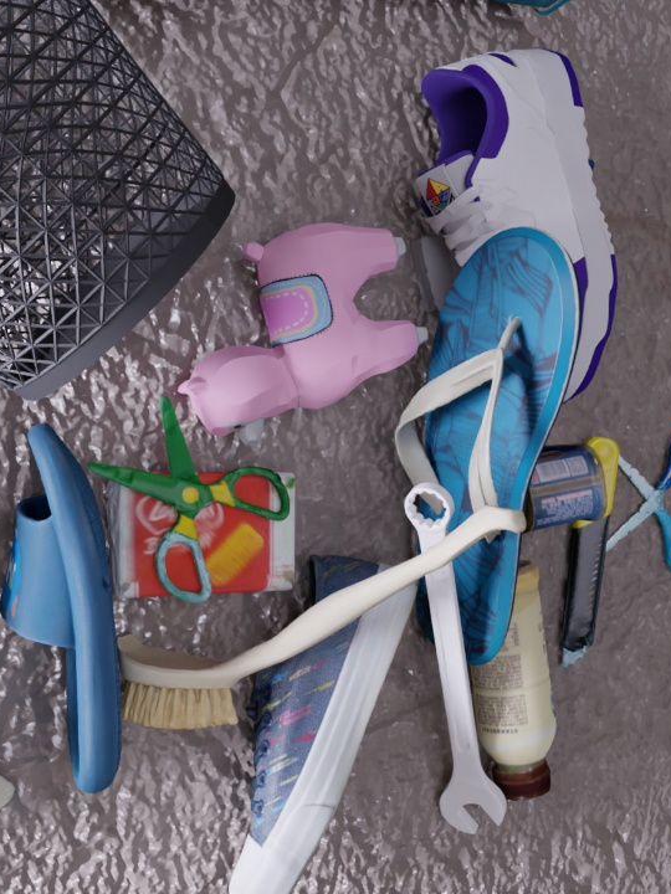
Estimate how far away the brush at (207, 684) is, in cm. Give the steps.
Edge pixels: (121, 667), (524, 523)
Real span across the line of sight ~ 25.5 cm
Span in the image = sqrt((524 - 121)**2 + (667 - 523)**2) = 428 px
Focal length ~ 1140 px
Depth = focal length * real span / span in the image = 1140 * 25.5 / 428 = 67.9 cm
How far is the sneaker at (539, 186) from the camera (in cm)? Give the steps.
Edge pixels: (492, 53), (566, 400)
Real span across the line of sight ~ 23.6 cm
Span in the image = sqrt((566 - 492)**2 + (400 - 53)**2) = 355 px
Depth = focal length * real span / span in the image = 1140 * 23.6 / 355 = 75.8 cm
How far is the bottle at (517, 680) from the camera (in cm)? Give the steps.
Edge pixels: (520, 564), (544, 794)
Real span across the line of sight ~ 16.2 cm
Span in the image = sqrt((544 - 520)**2 + (794 - 564)**2) = 231 px
Depth = focal length * real span / span in the image = 1140 * 16.2 / 231 = 79.9 cm
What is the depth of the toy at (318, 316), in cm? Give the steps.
Edge pixels: (180, 394), (423, 327)
Real span across the line of sight ~ 16.0 cm
Span in the image = sqrt((423 - 180)**2 + (394 - 327)**2) = 252 px
Depth = focal length * real span / span in the image = 1140 * 16.0 / 252 = 72.4 cm
